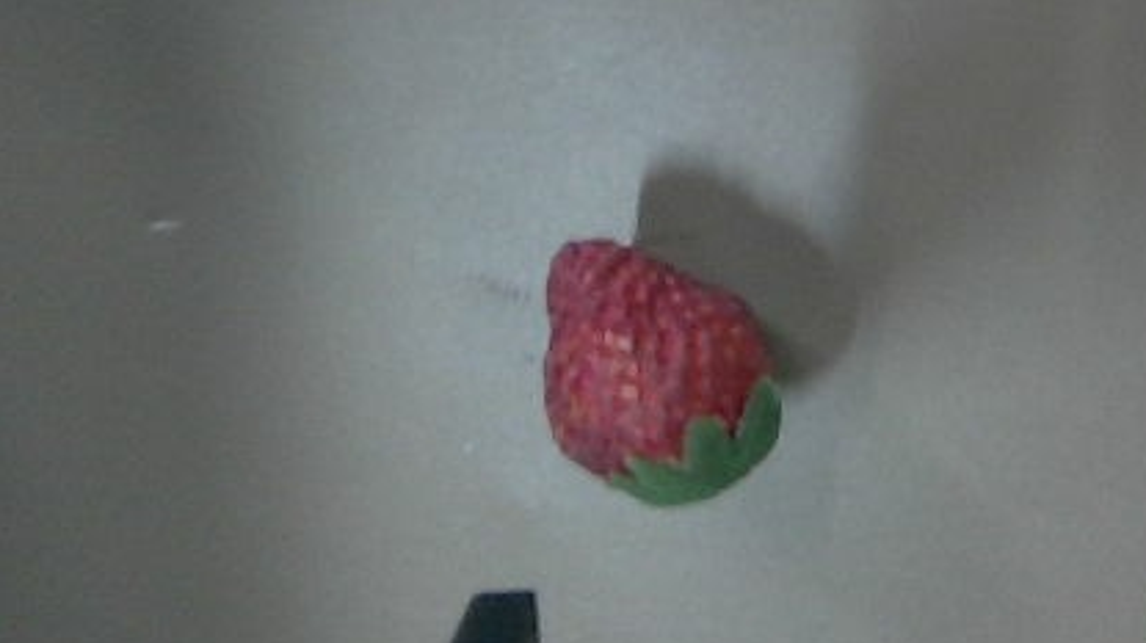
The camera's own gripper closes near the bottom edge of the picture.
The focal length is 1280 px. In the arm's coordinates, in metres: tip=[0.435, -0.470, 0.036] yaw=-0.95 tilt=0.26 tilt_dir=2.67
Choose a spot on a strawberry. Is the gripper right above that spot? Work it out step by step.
Strawberry: at (664, 407)
Going straight down, the gripper lands at: (885, 507)
Gap right in the picture: about -0.028 m
Gap up in the picture: about 0.023 m
Picture right, in the arm's axes = (cos(yaw), sin(yaw)) = (cos(-0.95), sin(-0.95)) = (0.582, -0.813)
Picture up, in the arm's axes = (-sin(yaw), cos(yaw)) = (0.813, 0.582)
Move = gap right * picture right + gap up * picture up = -0.028 * (0.582, -0.813) + 0.023 * (0.813, 0.582) = (0.002, 0.036) m
New position = tip + move = (0.435, -0.470) + (0.002, 0.036) = (0.437, -0.434) m
Distance to move = sqrt(0.002^2 + 0.036^2) = 0.036 m
Lined up (within 0.02 m)? 0.036 >= 0.02, so no
